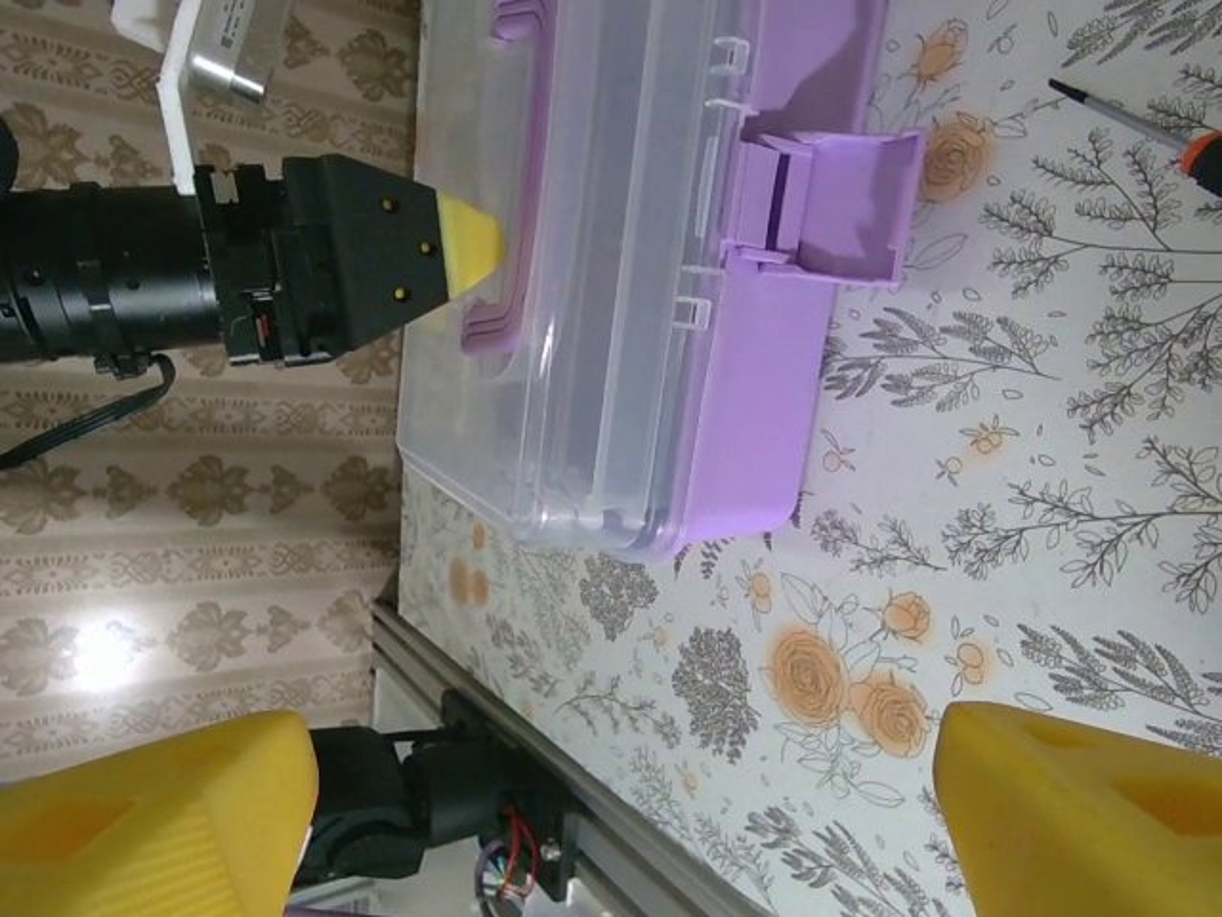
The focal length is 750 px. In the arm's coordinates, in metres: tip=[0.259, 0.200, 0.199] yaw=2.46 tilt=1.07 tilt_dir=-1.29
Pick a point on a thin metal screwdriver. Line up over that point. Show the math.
Thin metal screwdriver: pixel (1125, 111)
Where the gripper would land: (1199, 615)
Gap right in the image ≈ -0.006 m
Gap up in the image ≈ 0.142 m
Image right, in the arm's axes = (cos(yaw), sin(yaw)) = (cos(2.46), sin(2.46)) = (-0.777, 0.630)
Image up, in the arm's axes = (-sin(yaw), cos(yaw)) = (-0.630, -0.777)
Move = gap right × image right + gap up × image up = -0.006 × (-0.777, 0.630) + 0.142 × (-0.630, -0.777) = (-0.085, -0.114) m
Target = tip + move = (0.259, 0.200) + (-0.085, -0.114) = (0.174, 0.086) m
Length of the move = √((-0.085)² + (-0.114)²) = 0.142 m
Lined up before the move (within 0.02 m)? 0.142 ≥ 0.02, so no
